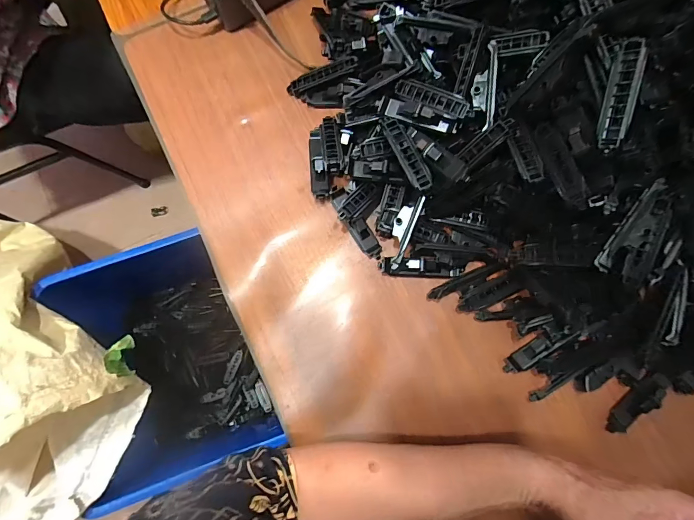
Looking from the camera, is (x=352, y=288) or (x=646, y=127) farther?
(x=352, y=288)

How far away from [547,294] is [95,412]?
716 millimetres

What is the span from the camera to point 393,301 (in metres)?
0.356

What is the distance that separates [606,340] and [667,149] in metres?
0.165

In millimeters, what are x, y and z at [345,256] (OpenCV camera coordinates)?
(-2, -4, 365)

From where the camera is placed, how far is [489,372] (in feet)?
1.130

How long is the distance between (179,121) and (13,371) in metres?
0.439

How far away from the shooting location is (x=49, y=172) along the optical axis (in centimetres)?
101.9

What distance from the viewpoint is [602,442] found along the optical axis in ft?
1.114

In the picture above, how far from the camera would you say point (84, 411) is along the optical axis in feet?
2.036

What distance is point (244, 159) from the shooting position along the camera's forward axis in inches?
15.03

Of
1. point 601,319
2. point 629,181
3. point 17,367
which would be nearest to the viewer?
point 629,181

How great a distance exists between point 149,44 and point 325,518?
502mm

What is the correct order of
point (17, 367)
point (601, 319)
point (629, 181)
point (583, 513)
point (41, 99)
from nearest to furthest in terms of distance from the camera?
point (583, 513), point (629, 181), point (601, 319), point (17, 367), point (41, 99)

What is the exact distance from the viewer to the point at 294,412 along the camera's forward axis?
1.106 ft

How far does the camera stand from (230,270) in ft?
1.174

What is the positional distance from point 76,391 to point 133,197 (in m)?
0.629

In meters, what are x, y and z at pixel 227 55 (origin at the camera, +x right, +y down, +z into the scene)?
(-0.133, -0.228, 0.407)

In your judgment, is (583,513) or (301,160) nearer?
(583,513)

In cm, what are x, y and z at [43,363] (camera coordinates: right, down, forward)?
(-44.2, 15.1, 53.2)

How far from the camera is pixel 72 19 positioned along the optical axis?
70.1cm

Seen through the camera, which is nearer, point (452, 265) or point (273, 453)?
point (273, 453)

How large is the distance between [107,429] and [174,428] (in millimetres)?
234
